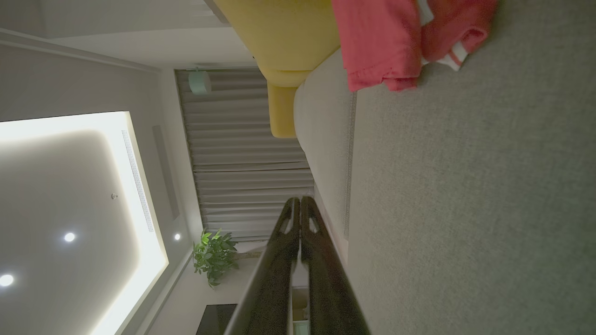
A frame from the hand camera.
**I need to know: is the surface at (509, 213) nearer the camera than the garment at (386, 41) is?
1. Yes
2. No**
1

